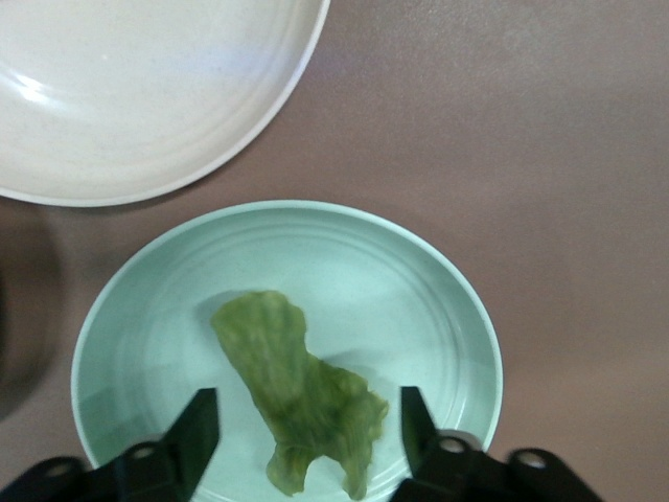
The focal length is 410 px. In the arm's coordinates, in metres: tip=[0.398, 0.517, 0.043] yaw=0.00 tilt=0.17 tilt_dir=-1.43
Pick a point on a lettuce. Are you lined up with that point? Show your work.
Lettuce: pixel (297, 393)
Spot straight below the gripper: (312, 340)
Error right in the image ≈ -0.008 m
Error up in the image ≈ -0.017 m
Image right, in the arm's axes = (cos(yaw), sin(yaw)) = (cos(0.00), sin(0.00)) = (1.000, 0.000)
Image up, in the arm's axes = (-sin(yaw), cos(yaw)) = (0.000, 1.000)
Move = error right * image right + error up * image up = -0.008 * (1.000, 0.000) + (-0.017) * (0.000, 1.000) = (-0.008, -0.017) m
Goal = tip + move = (0.398, 0.517) + (-0.008, -0.017) = (0.390, 0.500) m
Length of the move = sqrt((-0.008)^2 + (-0.017)^2) = 0.019 m
Lined up (within 0.02 m)? 0.019 < 0.02, so yes
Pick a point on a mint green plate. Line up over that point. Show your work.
Mint green plate: pixel (418, 303)
Spot straight below the gripper: (312, 340)
Error right in the image ≈ 0.054 m
Error up in the image ≈ 0.020 m
Image right, in the arm's axes = (cos(yaw), sin(yaw)) = (cos(0.00), sin(0.00)) = (1.000, 0.000)
Image up, in the arm's axes = (-sin(yaw), cos(yaw)) = (0.000, 1.000)
Move = error right * image right + error up * image up = 0.054 * (1.000, 0.000) + 0.020 * (0.000, 1.000) = (0.054, 0.020) m
Goal = tip + move = (0.398, 0.517) + (0.054, 0.020) = (0.452, 0.537) m
Length of the move = sqrt(0.054^2 + 0.020^2) = 0.058 m
Lined up to begin with (within 0.02 m)? 0.058 >= 0.02, so no
